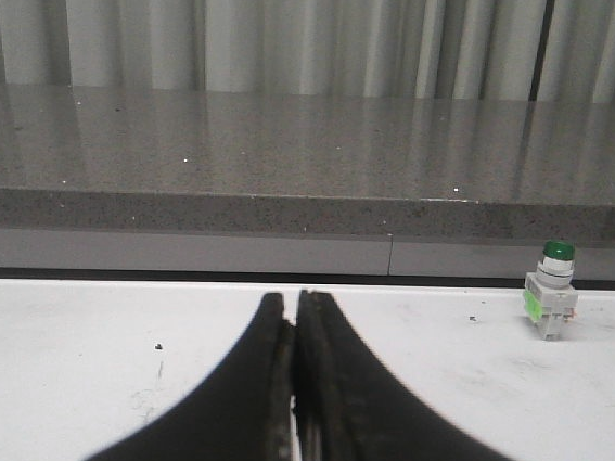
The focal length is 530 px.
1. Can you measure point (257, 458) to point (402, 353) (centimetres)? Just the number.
40.2
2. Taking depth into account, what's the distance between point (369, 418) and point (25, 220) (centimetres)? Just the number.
52.6
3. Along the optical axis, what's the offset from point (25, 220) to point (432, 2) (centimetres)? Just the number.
51.5
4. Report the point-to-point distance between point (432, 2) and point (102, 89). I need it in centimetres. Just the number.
67.7
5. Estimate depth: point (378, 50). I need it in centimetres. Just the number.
106.1
